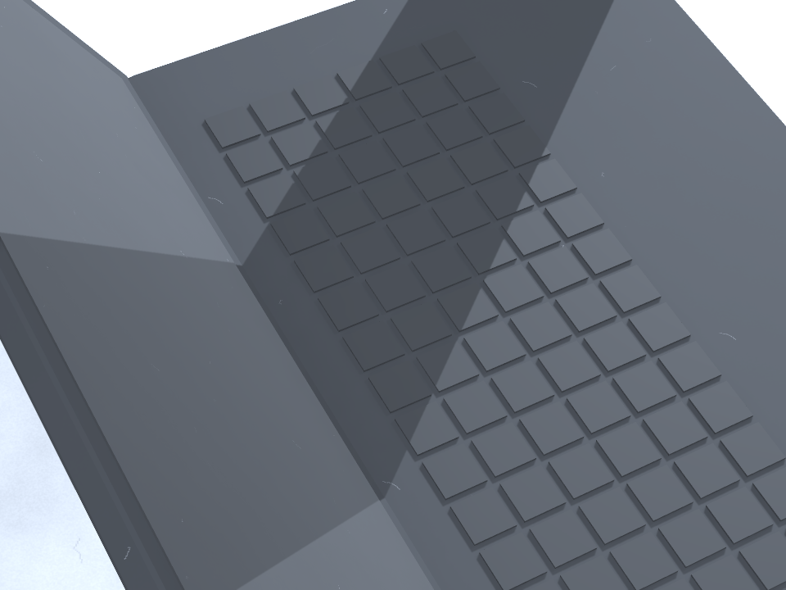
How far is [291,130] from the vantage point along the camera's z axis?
677mm

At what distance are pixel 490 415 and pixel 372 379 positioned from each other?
4.2cm

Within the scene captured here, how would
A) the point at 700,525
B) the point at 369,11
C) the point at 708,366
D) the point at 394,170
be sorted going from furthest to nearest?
the point at 369,11, the point at 394,170, the point at 708,366, the point at 700,525

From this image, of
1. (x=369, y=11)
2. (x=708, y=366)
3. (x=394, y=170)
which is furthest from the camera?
(x=369, y=11)

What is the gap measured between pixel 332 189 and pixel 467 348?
0.279 ft

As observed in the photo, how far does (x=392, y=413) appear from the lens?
60.3 centimetres

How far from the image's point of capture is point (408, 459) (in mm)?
592

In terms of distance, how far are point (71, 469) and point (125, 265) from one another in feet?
0.420

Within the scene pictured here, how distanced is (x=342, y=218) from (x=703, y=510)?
17.0 centimetres

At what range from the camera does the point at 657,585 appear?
0.569 m

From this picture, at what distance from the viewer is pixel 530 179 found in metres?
0.669

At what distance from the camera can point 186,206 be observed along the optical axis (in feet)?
2.042

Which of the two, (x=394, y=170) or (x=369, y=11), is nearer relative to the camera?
(x=394, y=170)

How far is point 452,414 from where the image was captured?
1.982 ft

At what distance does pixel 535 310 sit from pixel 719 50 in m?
0.159

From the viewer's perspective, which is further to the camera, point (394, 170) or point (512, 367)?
point (394, 170)

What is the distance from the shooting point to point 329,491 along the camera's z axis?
528 millimetres

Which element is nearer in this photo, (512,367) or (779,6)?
(512,367)

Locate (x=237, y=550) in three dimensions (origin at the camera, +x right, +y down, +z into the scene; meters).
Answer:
(-0.037, 0.060, 0.420)

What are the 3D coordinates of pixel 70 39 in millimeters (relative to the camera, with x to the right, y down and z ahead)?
(-118, -93, 646)

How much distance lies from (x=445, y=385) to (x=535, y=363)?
34mm

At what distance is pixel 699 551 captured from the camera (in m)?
0.576

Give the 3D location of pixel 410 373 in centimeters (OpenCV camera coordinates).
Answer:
(0.6, 2.7, 61.2)
